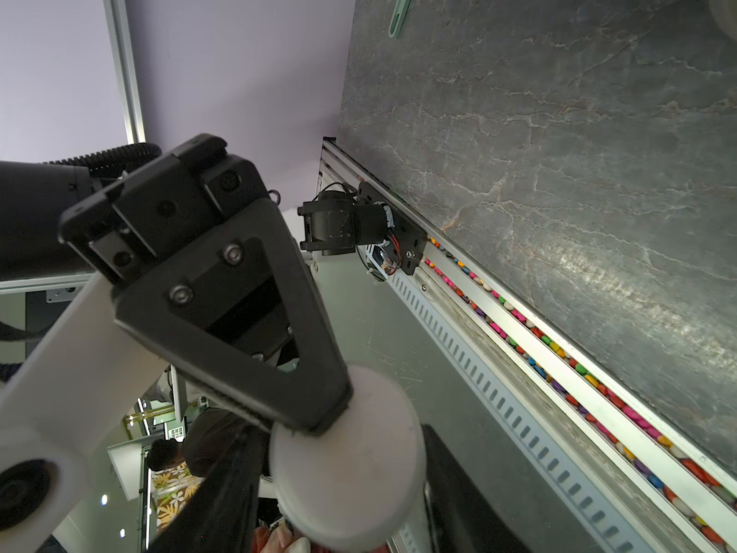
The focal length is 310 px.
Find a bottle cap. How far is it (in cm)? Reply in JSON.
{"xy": [349, 459], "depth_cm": 8.0}
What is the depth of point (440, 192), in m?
0.403
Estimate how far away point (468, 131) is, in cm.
35.4
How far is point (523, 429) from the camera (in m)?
0.329
